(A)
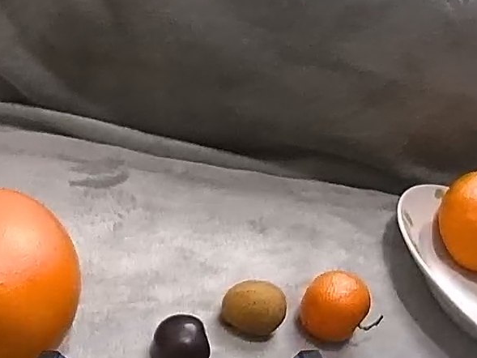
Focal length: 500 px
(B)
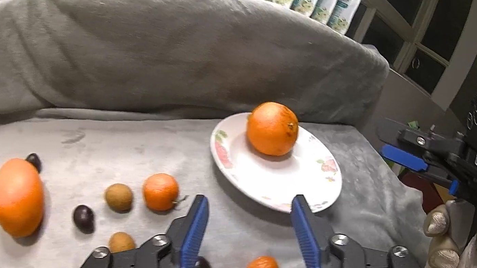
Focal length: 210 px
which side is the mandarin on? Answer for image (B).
Left
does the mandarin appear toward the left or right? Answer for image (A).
Right
